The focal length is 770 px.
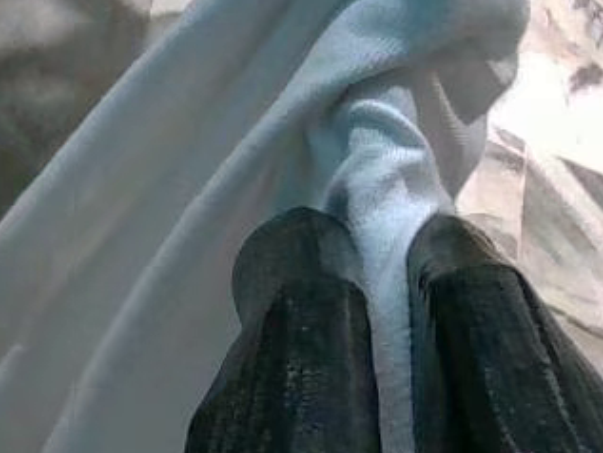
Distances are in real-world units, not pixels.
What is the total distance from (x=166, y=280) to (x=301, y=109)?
0.035 m

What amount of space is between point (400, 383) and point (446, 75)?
0.174 feet

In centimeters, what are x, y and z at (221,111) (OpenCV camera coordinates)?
(-1.4, -2.0, 13.6)

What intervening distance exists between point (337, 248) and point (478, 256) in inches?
0.59

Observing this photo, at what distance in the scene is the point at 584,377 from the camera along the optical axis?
0.065 meters

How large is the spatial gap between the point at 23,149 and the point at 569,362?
103.0cm

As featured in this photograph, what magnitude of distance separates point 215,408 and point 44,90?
1.080 metres

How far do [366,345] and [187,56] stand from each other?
8.2 cm

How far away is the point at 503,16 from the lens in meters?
0.114

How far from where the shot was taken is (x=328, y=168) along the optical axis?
0.336 ft

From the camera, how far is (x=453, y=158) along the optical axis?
0.121 meters

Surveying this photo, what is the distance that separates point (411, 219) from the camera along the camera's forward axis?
92 mm

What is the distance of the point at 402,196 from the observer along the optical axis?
0.309 ft

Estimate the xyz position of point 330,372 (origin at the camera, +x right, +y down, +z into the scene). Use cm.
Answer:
(0.2, 1.2, 6.4)

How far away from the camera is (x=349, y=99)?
0.107 meters

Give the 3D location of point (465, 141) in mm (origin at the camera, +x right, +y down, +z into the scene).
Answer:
(26, -13, 122)

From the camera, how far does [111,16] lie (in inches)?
46.36

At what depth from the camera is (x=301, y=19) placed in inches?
4.79
